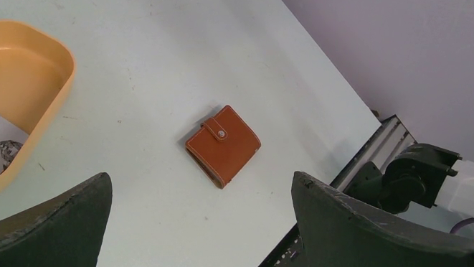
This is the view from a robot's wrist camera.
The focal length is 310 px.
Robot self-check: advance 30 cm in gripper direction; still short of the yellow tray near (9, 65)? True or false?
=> False.
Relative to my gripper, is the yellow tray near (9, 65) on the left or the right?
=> Left.
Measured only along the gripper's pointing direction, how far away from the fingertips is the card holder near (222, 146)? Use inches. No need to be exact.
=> 7 in.
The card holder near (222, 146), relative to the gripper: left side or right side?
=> Right.
